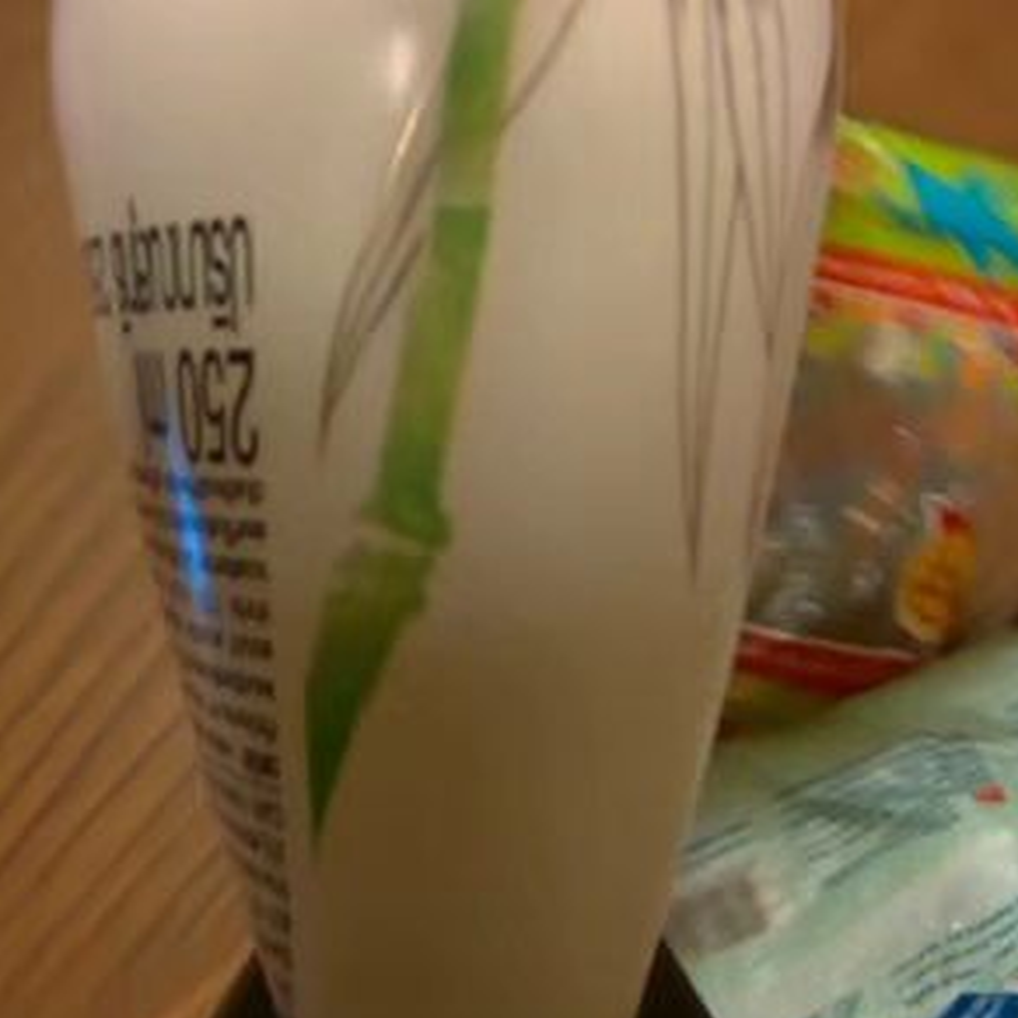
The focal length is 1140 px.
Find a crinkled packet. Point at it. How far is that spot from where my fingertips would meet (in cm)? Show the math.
Where the fingertips would meet: pixel (459, 926), depth ≈ 9.5 cm
Crinkled packet: pixel (967, 239), depth ≈ 23.0 cm
Forward = object depth - fingertip depth = 23.0 - 9.5 = 13.5 cm
Right of the fingertips ≈ 10.3 cm
Down from the fingertips ≈ -9.0 cm
Total distance = √(forward² + right² + down²) = √(13.5² + 10.3² + (-9.0)²) = 19.2 cm
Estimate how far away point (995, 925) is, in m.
0.212
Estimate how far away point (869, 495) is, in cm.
23.1
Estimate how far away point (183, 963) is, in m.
0.268
